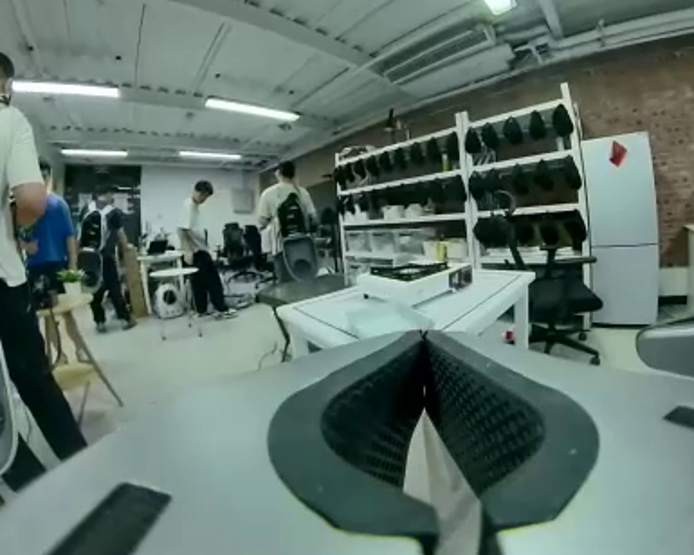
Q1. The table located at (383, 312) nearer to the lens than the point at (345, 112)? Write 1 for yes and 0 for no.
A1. 1

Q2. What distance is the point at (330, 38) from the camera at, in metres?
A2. Approximately 2.099 m.

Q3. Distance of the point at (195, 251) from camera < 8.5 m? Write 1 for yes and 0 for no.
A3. 1

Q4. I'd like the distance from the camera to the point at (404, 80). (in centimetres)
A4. Approximately 245.6 cm.

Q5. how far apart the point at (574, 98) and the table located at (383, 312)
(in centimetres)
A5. Approximately 290.6 cm.

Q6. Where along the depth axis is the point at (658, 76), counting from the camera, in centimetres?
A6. Approximately 96.4 cm.

